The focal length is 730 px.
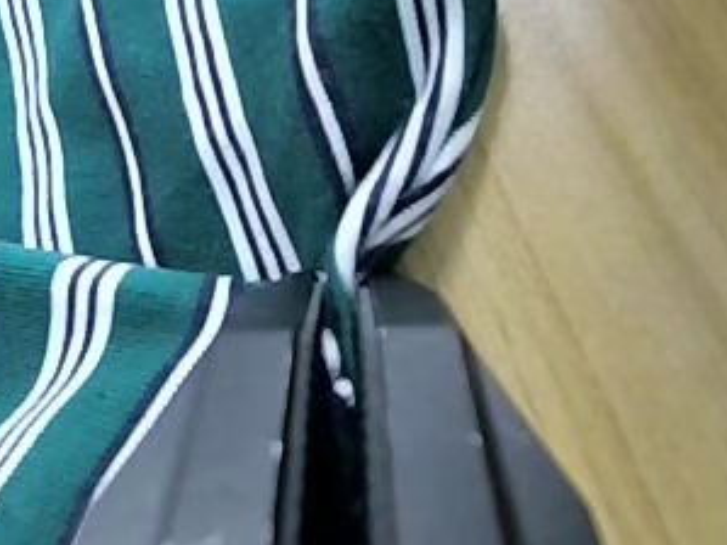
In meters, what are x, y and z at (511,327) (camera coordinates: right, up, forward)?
(0.019, -0.007, 0.095)

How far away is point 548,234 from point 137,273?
5.7 centimetres

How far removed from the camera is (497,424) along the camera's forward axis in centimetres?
7.0

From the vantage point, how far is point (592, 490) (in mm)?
87

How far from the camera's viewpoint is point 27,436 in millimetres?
100

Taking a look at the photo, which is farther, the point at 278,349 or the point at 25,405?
the point at 25,405

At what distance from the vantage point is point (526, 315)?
95mm

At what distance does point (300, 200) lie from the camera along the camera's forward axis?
0.335 feet

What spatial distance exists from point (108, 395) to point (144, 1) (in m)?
0.063

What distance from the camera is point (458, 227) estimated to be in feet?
0.312

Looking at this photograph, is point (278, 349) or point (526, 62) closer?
point (278, 349)

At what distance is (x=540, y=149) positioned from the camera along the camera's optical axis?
10.0cm

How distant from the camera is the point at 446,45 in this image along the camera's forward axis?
0.096 metres

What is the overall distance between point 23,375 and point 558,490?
0.076m

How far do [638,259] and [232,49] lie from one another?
6.4 centimetres

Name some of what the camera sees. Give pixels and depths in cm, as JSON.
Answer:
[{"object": "striped cloth", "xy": [27, 59], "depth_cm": 12.4}]

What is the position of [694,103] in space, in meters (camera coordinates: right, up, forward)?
(0.042, 0.021, 0.094)
